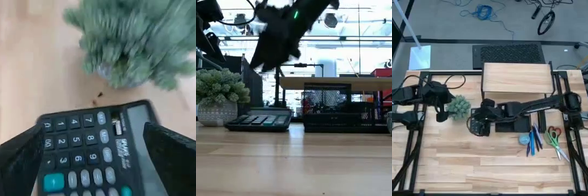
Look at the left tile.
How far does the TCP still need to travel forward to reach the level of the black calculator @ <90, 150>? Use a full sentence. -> The fingertips would draw even with the black calculator @ <90, 150> after a forward move of 7.6 cm.
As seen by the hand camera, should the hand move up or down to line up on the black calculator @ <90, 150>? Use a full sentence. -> To be aimed dead at the black calculator @ <90, 150>, I should move in my camera view down.
